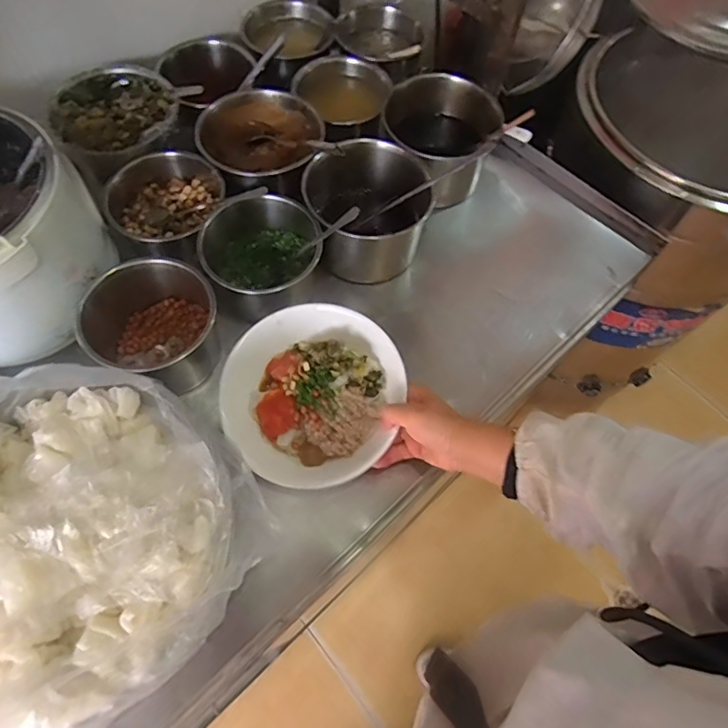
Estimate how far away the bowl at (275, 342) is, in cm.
54.0
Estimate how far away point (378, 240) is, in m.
0.585
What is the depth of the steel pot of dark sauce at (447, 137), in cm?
69.9
